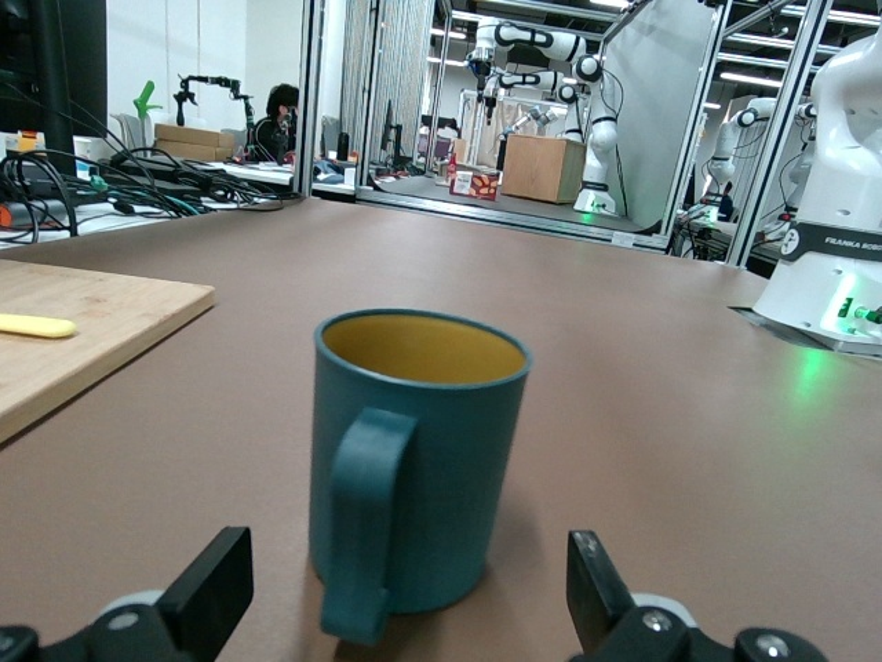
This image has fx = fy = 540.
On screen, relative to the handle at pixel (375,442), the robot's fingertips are lower.
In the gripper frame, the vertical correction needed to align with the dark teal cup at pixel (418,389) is 2 inches up.
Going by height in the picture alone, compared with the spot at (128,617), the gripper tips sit higher.
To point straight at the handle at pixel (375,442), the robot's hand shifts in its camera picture up.
